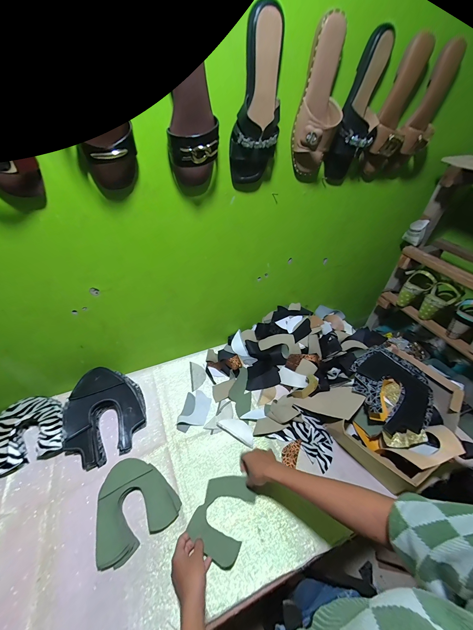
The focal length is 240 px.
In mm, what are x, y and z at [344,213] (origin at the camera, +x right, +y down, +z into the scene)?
(365, -344, 802)

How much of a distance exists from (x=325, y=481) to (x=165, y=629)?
0.389 meters

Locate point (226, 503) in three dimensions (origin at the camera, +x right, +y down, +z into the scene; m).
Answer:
(-0.023, 0.441, 0.553)

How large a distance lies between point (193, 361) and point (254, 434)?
319 mm

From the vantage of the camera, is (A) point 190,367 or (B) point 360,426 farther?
(A) point 190,367

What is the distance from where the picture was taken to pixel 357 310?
1125mm

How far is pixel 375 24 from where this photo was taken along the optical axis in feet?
1.445

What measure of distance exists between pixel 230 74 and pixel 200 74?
80 millimetres

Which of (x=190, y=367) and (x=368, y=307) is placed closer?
(x=190, y=367)

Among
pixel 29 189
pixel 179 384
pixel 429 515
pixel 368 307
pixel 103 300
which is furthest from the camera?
pixel 368 307

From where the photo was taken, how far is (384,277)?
1064mm

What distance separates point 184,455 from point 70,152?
70.0 cm

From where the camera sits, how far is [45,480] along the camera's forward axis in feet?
1.903

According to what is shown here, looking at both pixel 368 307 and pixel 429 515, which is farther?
pixel 368 307

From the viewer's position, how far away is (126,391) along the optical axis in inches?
26.76

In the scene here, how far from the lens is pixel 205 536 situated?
49.7 centimetres

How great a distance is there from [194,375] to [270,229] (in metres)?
0.524

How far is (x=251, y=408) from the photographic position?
73.3cm

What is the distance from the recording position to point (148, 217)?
1.732ft

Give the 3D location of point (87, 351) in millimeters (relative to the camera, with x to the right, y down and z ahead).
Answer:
(-433, 107, 686)

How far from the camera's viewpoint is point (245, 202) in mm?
587

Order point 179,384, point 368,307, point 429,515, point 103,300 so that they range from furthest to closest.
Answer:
1. point 368,307
2. point 179,384
3. point 103,300
4. point 429,515

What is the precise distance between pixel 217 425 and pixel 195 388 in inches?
5.84
